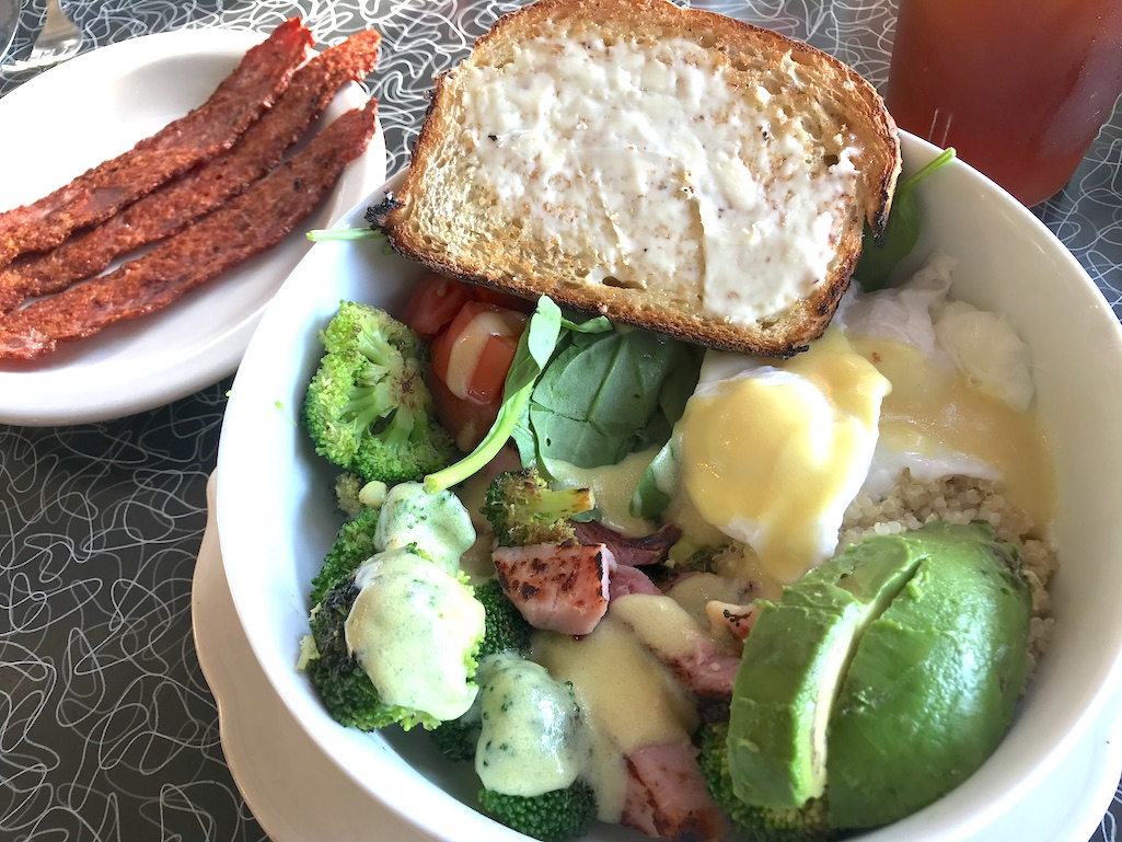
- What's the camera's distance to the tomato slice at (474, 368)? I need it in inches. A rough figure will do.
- 13 in
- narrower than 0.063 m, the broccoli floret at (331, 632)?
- yes
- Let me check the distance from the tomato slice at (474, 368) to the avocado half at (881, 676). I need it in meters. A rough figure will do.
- 0.13 m
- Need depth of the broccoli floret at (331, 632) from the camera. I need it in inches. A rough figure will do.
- 11 in
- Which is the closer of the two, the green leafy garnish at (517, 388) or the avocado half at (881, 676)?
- the avocado half
